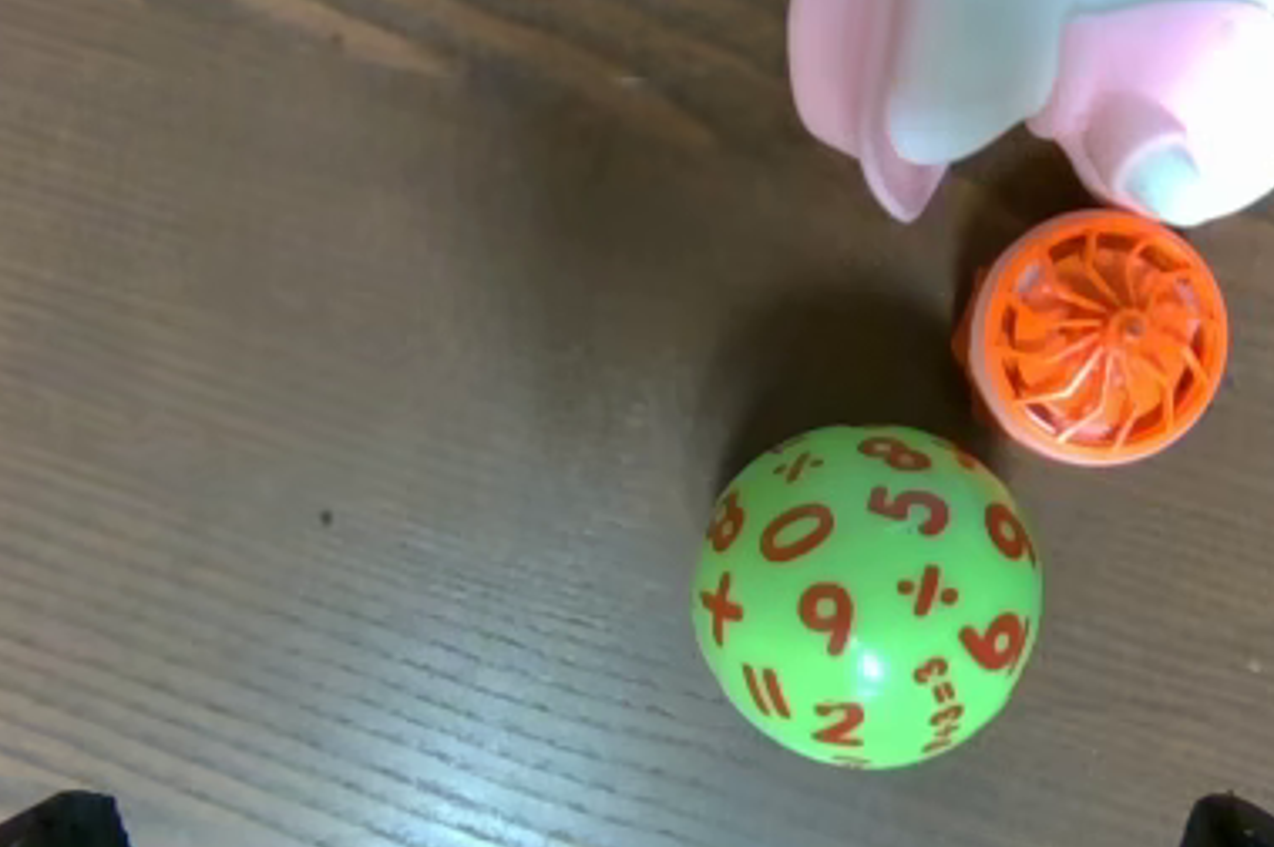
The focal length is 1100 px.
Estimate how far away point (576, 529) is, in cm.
24.8
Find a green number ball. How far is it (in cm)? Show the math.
Position in the image: (872, 562)
Opposite edges: (697, 598), (1040, 598)
Span in pixels = 1040 - 697 = 343 px
Real span ≈ 6.0 cm
Distance from the camera = focal length · real span / span in pixels = 1100 · 6.0 / 343 = 19.2 cm
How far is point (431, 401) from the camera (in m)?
0.247
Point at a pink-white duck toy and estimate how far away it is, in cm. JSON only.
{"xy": [1154, 48], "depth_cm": 19.6}
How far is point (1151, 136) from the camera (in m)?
0.199
